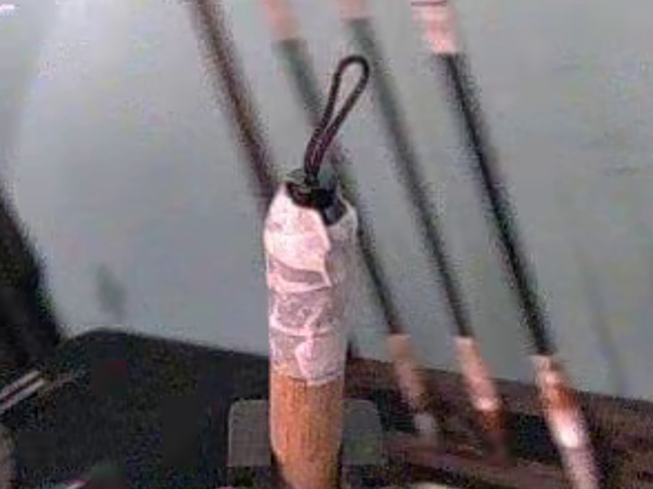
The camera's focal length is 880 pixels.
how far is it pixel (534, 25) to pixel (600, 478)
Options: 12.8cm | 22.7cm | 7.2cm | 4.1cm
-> 22.7cm
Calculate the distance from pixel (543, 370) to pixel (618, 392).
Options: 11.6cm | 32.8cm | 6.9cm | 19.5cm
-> 19.5cm
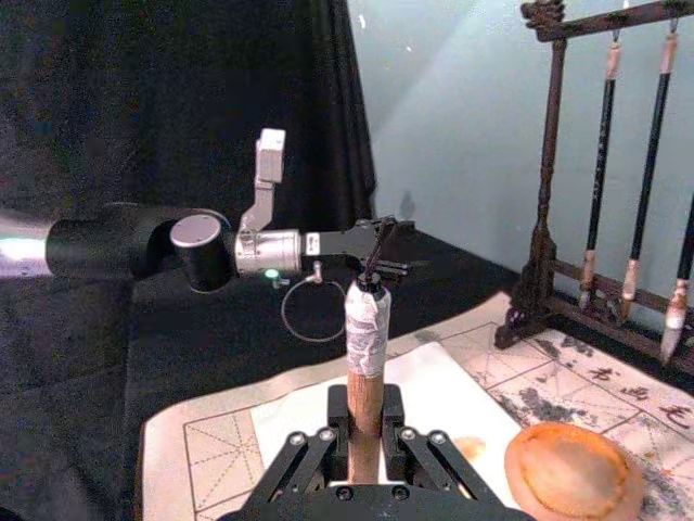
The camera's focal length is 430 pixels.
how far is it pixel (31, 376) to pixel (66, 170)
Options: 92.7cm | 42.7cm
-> 42.7cm
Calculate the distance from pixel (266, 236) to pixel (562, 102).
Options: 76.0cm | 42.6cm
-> 42.6cm
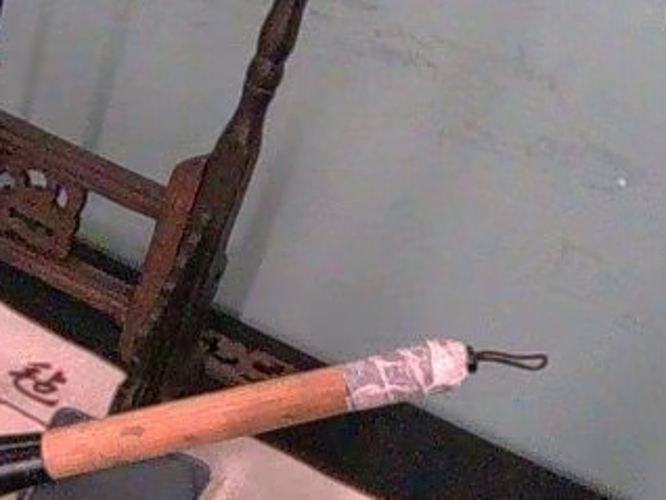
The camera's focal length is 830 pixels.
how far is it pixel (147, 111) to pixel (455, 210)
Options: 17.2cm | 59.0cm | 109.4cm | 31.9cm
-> 17.2cm
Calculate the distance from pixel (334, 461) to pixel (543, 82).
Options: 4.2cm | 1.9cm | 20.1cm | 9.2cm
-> 20.1cm
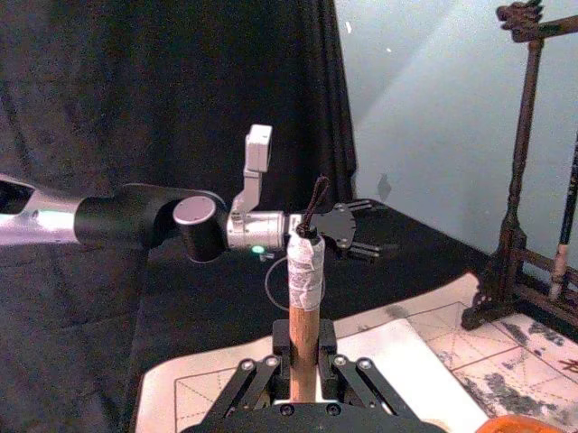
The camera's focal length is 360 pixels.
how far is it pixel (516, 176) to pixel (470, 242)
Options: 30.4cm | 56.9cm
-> 30.4cm
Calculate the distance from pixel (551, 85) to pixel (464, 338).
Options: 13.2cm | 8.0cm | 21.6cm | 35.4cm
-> 35.4cm
